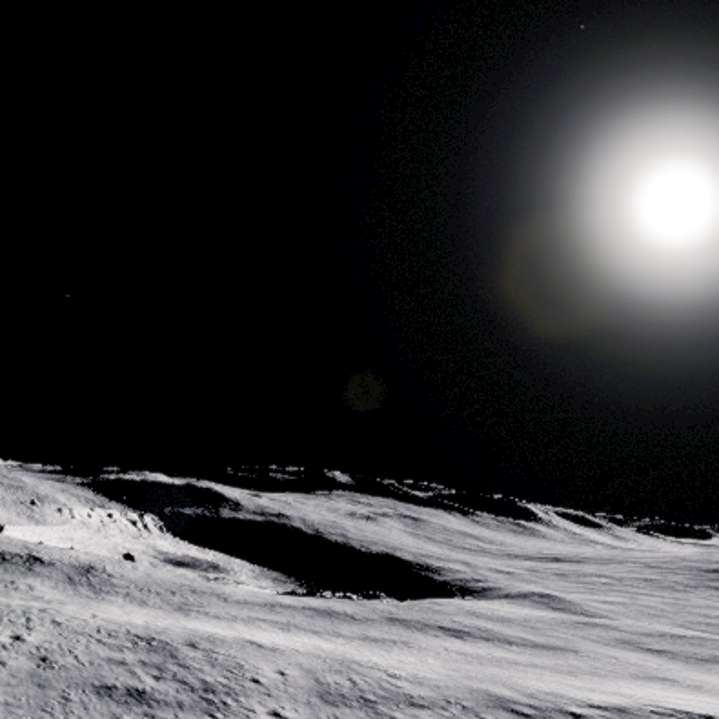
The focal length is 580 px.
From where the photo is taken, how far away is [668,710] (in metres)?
40.3

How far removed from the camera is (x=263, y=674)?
1416 inches

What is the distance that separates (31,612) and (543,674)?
149ft

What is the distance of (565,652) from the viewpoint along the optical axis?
69516 mm

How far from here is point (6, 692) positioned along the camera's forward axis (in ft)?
86.6

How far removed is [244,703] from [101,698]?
8034 millimetres

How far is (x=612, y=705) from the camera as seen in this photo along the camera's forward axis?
1582 inches

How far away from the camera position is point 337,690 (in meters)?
35.0

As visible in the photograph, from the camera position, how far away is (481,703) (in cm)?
3661

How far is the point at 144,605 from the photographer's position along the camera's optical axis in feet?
215

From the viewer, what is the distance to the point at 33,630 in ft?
122

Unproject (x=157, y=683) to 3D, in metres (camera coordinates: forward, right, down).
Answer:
(31.19, -12.16, 19.69)

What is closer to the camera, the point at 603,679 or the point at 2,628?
the point at 2,628

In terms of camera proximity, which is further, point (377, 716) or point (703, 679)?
point (703, 679)

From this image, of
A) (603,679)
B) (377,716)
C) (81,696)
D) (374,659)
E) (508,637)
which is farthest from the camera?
(508,637)

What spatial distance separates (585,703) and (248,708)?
24.4 metres

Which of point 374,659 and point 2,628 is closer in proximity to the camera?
point 2,628

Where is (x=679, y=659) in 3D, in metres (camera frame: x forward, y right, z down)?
(74.70, 39.78, 38.80)

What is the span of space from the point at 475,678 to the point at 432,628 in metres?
32.2

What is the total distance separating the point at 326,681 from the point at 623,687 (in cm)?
2801

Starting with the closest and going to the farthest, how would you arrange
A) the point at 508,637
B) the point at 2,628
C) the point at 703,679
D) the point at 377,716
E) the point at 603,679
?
the point at 377,716 < the point at 2,628 < the point at 603,679 < the point at 703,679 < the point at 508,637

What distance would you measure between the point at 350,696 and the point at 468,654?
3033 centimetres

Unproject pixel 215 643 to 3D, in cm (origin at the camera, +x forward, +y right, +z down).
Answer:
(4252, -1154, 2300)
